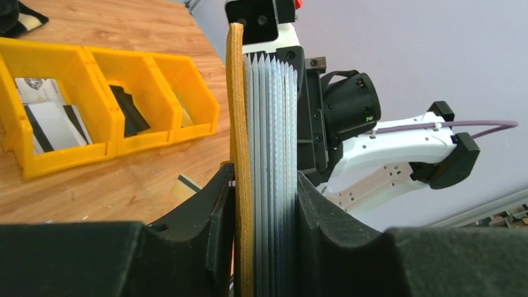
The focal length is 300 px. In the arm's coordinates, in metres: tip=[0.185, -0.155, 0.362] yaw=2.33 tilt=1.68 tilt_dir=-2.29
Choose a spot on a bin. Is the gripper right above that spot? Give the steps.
Bin: pixel (102, 147)
Going straight down, the gripper lands: below the picture
Error right in the picture: about -0.054 m
Error up in the picture: about 0.213 m
Picture right, in the arm's axes = (cos(yaw), sin(yaw)) = (cos(2.33), sin(2.33)) = (-0.688, 0.725)
Picture up, in the arm's axes = (-sin(yaw), cos(yaw)) = (-0.725, -0.688)
Move = error right * picture right + error up * picture up = -0.054 * (-0.688, 0.725) + 0.213 * (-0.725, -0.688) = (-0.117, -0.186) m
Target = tip + move = (0.185, -0.155) + (-0.117, -0.186) = (0.068, -0.341) m
Distance to move = sqrt((-0.117)^2 + (-0.186)^2) = 0.220 m
Lined up (within 0.02 m)? 0.220 >= 0.02, so no
